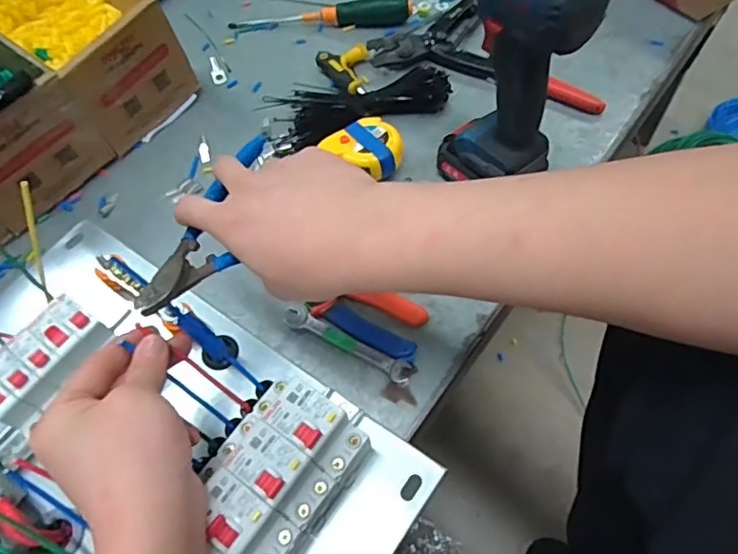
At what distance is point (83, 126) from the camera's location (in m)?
0.55

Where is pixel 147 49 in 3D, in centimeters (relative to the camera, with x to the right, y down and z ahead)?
(-23.0, -23.7, 57.2)

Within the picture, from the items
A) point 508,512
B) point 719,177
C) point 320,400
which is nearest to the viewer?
point 719,177

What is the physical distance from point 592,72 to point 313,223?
1.564 ft

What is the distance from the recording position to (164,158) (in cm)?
61.3

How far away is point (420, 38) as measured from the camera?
2.169 ft

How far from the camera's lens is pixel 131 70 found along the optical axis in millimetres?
570

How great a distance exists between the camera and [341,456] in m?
0.36

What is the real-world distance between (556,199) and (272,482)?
0.23 m

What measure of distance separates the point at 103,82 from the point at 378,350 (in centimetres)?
38.7

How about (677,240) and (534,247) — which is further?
(534,247)

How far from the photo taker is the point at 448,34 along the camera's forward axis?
65.4 cm

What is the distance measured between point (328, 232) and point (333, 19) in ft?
1.69

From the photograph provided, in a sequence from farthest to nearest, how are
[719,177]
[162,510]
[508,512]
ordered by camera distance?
[508,512] > [162,510] > [719,177]

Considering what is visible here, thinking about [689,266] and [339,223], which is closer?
[689,266]

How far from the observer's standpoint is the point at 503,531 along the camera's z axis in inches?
30.89

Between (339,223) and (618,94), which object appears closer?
(339,223)

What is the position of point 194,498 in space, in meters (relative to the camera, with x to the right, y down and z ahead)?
(-0.096, 0.122, 0.303)

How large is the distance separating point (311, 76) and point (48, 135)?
291mm

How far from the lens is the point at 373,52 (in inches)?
25.94

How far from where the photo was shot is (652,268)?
0.782 feet

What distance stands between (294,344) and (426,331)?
0.376ft

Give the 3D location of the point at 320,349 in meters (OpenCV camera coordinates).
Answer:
(-0.041, 0.062, 0.467)
